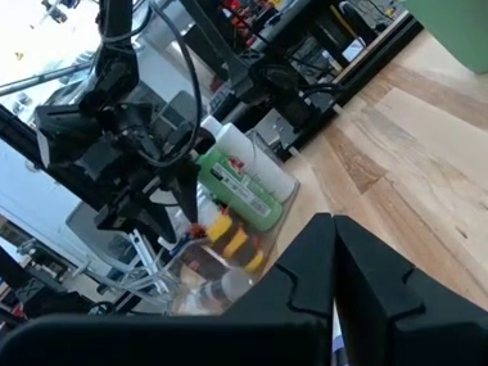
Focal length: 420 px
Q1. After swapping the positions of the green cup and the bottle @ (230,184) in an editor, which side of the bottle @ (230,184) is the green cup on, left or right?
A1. left

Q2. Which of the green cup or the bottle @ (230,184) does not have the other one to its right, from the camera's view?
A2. the green cup

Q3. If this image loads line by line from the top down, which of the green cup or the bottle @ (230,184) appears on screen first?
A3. the green cup

